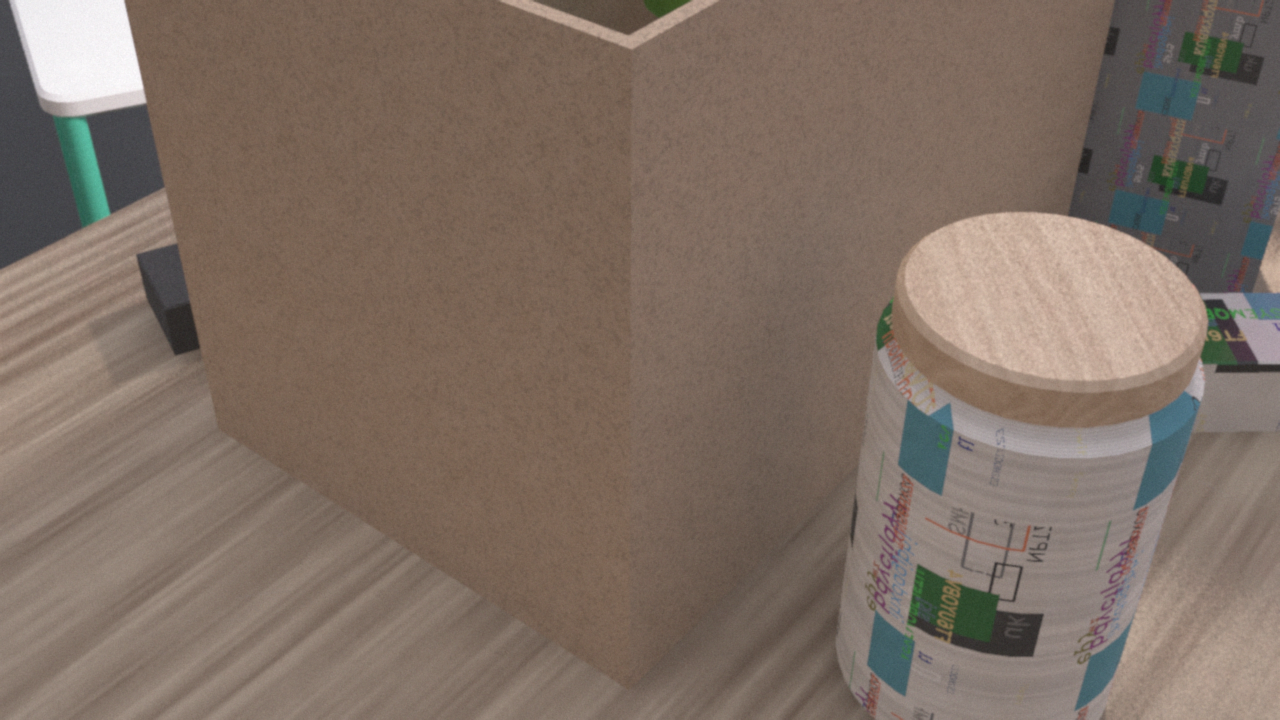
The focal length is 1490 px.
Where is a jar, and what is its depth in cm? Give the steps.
Pixel: (1015, 468)
Opposite edges: (860, 453), (1171, 494)
Apparent size = √((1171 - 860)² + (494 - 453)²) = 314 px
Physical size ≈ 8.2 cm
Distance from the camera = focal length × physical size / apparent size = 1490 × 8.2 / 314 = 38.9 cm
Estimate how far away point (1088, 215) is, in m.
0.637
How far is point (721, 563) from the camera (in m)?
0.486
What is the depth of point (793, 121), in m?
0.406
